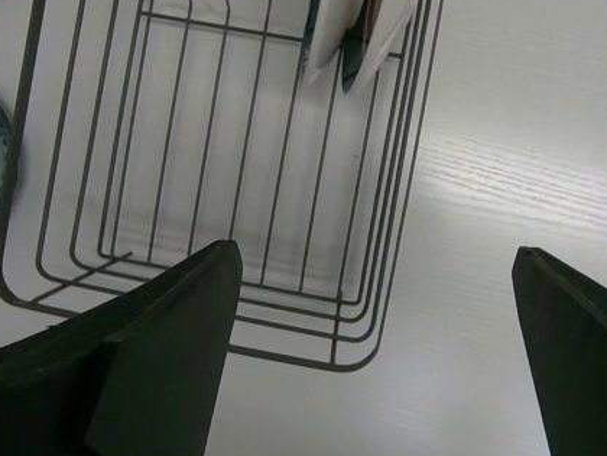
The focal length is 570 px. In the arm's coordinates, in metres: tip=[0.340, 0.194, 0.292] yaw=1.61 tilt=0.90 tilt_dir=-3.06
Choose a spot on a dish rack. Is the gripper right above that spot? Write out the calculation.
Dish rack: at (172, 135)
Where the gripper would land: (400, 219)
Error right in the picture ≈ -0.185 m
Error up in the picture ≈ 0.069 m
Picture right, in the arm's axes = (cos(yaw), sin(yaw)) = (cos(1.61), sin(1.61)) = (-0.039, 0.999)
Picture up, in the arm's axes = (-sin(yaw), cos(yaw)) = (-0.999, -0.039)
Move = error right × picture right + error up × picture up = -0.185 × (-0.039, 0.999) + 0.069 × (-0.999, -0.039) = (-0.062, -0.188) m
Target = tip + move = (0.340, 0.194) + (-0.062, -0.188) = (0.278, 0.006) m
Distance to move = √((-0.062)² + (-0.188)²) = 0.198 m
Lined up (within 0.02 m)? 0.198 ≥ 0.02, so no
